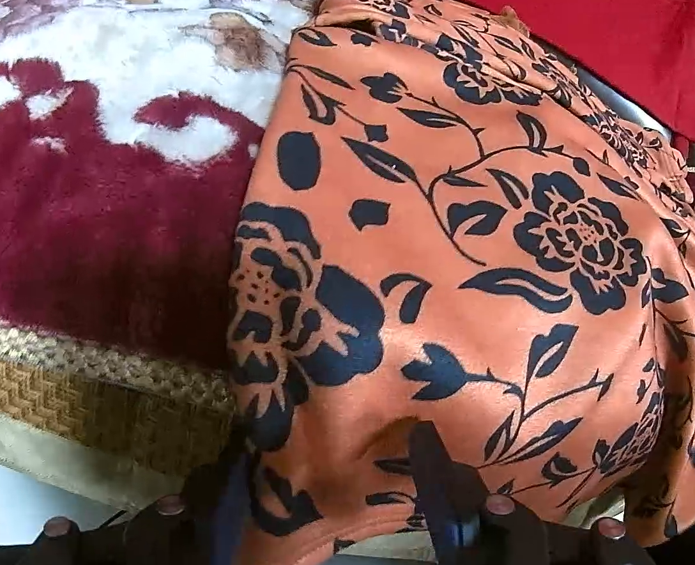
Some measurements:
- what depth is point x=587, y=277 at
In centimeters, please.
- About 14.7 centimeters
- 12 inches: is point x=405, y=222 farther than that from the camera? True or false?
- False
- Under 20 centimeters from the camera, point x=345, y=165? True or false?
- True
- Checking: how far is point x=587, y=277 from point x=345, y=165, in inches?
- About 4.4 inches
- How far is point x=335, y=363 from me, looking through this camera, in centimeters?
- About 11.1 centimeters
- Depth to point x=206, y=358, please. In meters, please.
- About 0.125 meters
